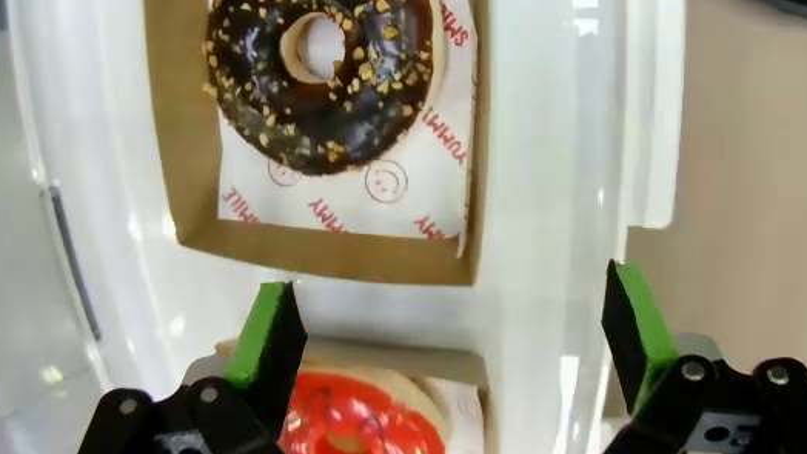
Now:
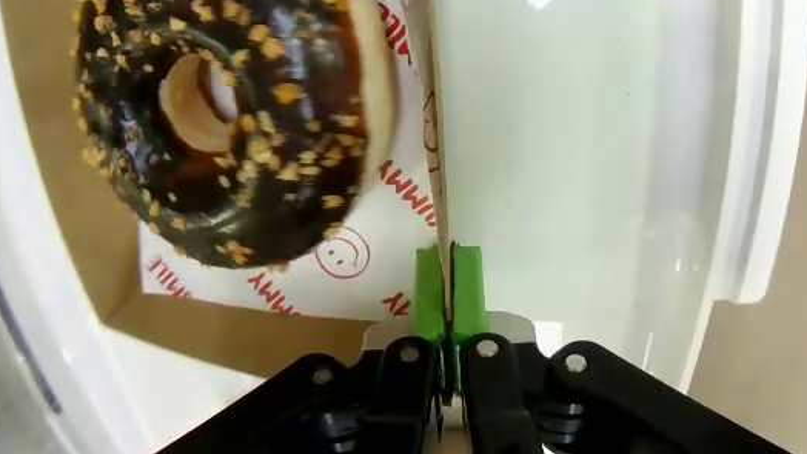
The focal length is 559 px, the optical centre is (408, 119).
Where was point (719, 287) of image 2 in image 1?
[630, 215]
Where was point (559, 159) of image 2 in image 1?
[507, 114]
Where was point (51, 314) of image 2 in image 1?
[107, 247]
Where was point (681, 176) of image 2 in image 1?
[600, 131]
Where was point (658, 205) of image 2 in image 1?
[584, 154]
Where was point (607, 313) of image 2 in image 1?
[549, 244]
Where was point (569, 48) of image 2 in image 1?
[512, 32]
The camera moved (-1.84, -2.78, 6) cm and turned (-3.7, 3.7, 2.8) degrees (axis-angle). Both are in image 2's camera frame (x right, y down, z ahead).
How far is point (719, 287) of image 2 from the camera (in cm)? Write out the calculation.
In image 1: (630, 215)
Lens distortion: too large to triangulate
Depth ≈ 13.4 cm
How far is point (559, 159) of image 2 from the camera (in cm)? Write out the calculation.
In image 1: (507, 114)
Lens distortion: small
Corrected for the turn = (507, 114) rotated by (3.7, -3.7, -2.8) degrees = (469, 74)
Disparity in x = 469 − 559 = -90 px
Pixels from centre = 469 − 408 = 61 px
Depth = (focal length × move right − pixels from centre × move ahead) ÷ disparity = (559 × (-1.84) − 61 × 6) ÷ (-90) = (-1028.56 − 366) ÷ (-90) = -1394.56 ÷ (-90) = 15.5 cm
